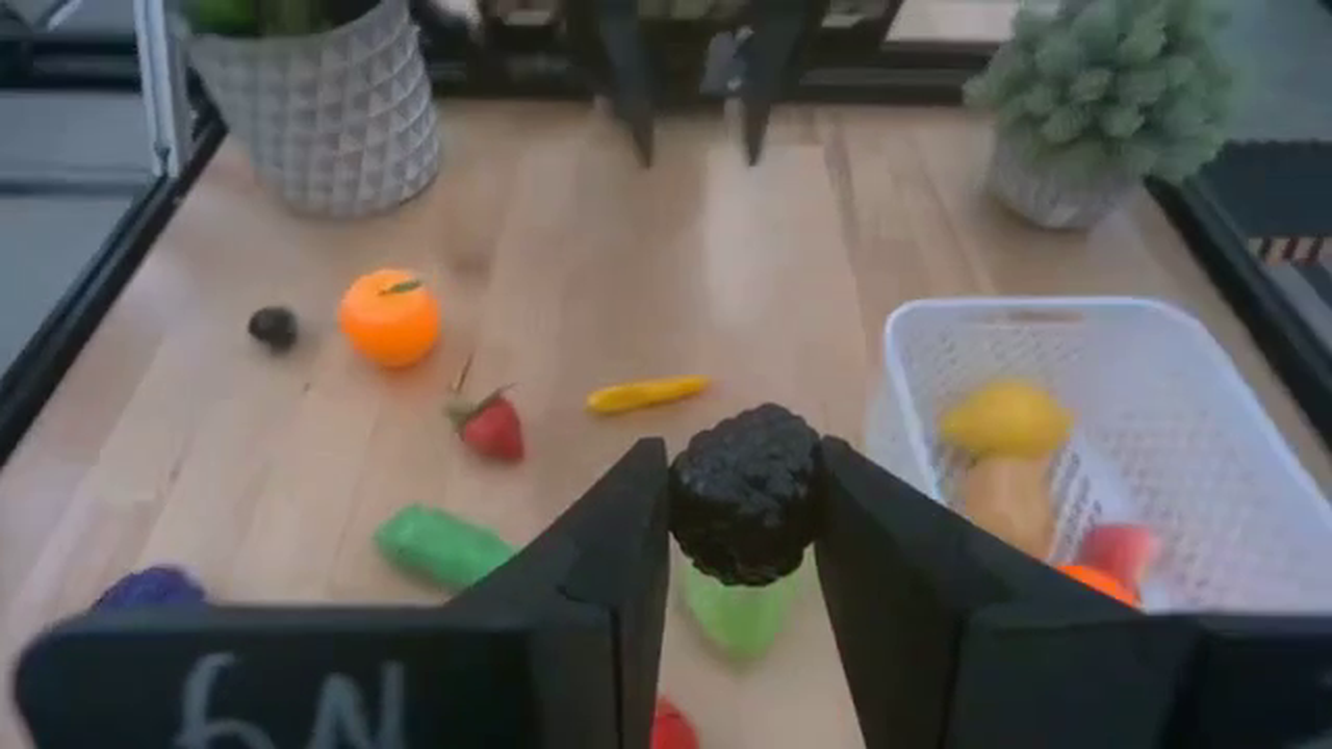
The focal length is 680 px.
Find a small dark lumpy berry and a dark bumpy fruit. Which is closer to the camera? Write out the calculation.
Small dark lumpy berry: at (271, 321), depth ≈ 38.8 cm
Dark bumpy fruit: at (741, 471), depth ≈ 9.7 cm
Comparison: 9.7 < 38.8
Closer: dark bumpy fruit
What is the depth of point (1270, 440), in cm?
27.7
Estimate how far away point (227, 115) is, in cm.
41.3
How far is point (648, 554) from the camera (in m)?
0.080
